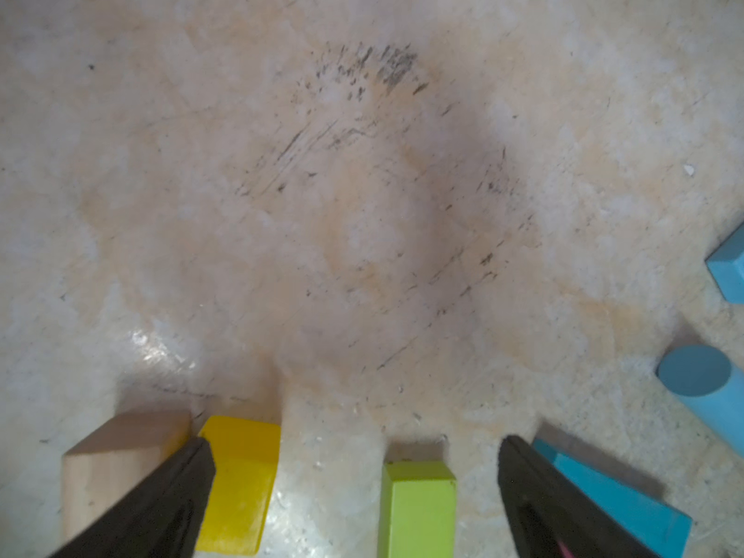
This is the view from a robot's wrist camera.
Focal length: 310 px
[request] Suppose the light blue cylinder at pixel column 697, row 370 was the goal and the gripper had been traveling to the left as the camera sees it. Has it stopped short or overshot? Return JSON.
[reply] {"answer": "overshot"}
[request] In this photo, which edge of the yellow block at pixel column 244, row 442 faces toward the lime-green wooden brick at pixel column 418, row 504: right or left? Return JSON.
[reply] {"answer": "right"}
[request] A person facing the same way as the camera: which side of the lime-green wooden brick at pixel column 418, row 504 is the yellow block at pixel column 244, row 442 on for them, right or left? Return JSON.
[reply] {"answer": "left"}
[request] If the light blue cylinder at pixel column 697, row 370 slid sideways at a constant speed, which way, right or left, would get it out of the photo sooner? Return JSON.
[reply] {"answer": "right"}
